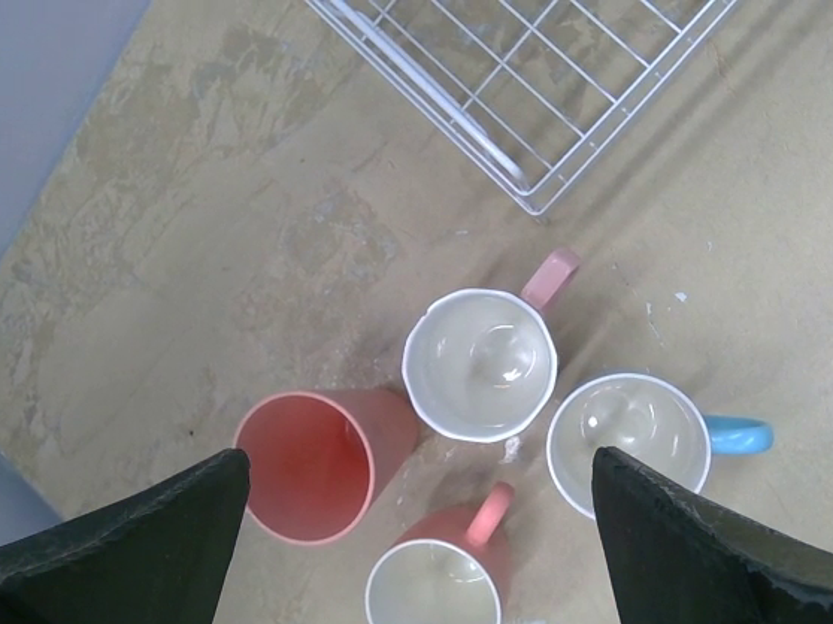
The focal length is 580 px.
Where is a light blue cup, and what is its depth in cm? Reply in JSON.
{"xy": [638, 414], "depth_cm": 39.8}
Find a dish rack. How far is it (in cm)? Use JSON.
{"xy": [530, 82], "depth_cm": 40.2}
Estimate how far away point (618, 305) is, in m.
0.399
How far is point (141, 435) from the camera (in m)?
0.497
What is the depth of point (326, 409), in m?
0.395
